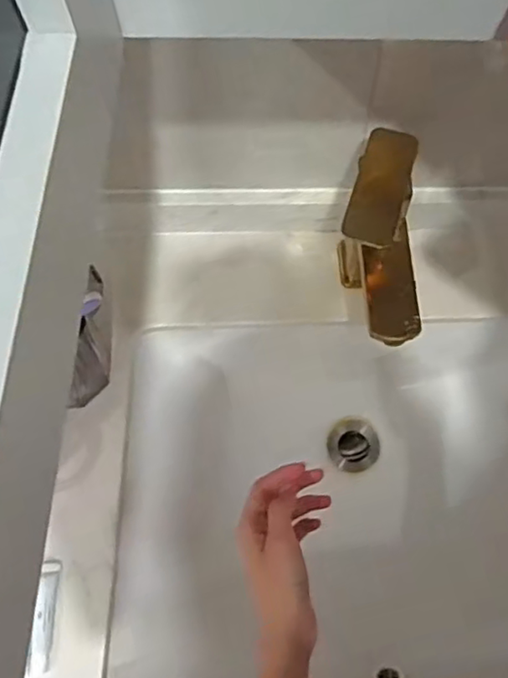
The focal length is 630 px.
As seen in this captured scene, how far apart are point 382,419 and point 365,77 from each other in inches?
15.72

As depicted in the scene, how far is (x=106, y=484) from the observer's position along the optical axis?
556 mm

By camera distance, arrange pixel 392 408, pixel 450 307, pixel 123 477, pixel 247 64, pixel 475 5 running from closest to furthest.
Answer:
pixel 475 5
pixel 247 64
pixel 123 477
pixel 450 307
pixel 392 408

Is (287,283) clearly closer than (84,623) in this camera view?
No

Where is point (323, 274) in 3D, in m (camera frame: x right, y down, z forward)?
(0.070, -0.066, 0.622)

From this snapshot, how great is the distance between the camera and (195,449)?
0.643 m

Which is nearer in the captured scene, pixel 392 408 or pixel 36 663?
pixel 36 663

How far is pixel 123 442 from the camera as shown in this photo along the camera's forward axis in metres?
0.570

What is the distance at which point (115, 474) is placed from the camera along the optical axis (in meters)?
0.561

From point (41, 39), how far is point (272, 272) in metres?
0.423

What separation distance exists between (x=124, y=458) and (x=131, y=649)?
14.8 cm

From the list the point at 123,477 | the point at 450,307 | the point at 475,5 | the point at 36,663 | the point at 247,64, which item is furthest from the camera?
the point at 450,307

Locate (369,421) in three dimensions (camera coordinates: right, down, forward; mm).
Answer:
(135, 94, 729)

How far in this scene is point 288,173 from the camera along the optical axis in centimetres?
58.0

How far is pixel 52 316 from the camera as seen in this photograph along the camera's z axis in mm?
197

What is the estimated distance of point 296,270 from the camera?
0.624 metres

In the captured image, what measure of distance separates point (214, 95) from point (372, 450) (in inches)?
17.23

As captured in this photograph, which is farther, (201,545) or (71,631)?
(201,545)

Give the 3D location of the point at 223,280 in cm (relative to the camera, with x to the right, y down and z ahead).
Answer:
(-2.8, -5.8, 61.5)

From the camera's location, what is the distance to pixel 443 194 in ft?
1.947

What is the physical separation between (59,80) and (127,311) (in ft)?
1.346

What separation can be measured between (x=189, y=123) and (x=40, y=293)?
0.364 m

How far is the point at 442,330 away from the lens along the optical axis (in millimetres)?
678
